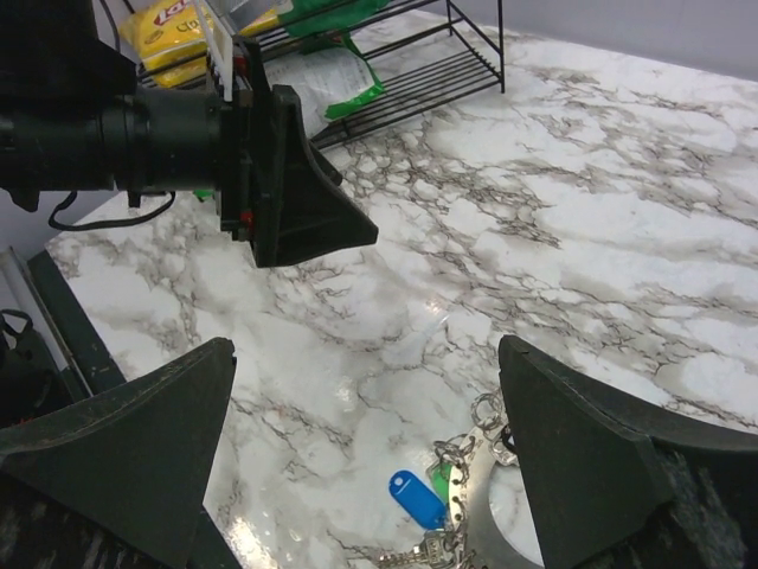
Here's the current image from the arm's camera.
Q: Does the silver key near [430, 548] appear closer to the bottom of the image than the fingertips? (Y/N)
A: Y.
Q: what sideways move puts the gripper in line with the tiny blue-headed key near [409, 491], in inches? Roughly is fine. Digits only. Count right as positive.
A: 1
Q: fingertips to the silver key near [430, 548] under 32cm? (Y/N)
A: Y.
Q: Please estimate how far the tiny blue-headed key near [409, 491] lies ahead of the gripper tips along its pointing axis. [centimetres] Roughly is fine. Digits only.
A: 2
